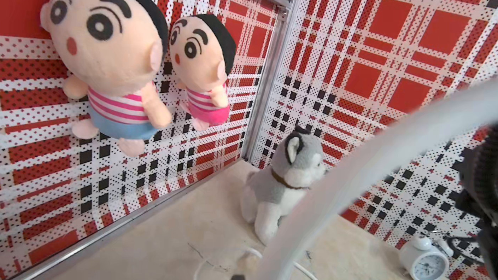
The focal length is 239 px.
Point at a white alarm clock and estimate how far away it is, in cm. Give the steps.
Pixel: (423, 261)
Edges: (407, 273), (446, 243)
Span in the image = √((446 − 407)² + (273 − 243)²) = 49 px
Physical span ≈ 10.4 cm
Distance from the camera = focal length × physical span ÷ span in the image = 239 × 10.4 ÷ 49 = 50.7 cm
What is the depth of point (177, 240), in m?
0.46
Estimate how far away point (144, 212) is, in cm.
51.1
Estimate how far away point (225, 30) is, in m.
0.38
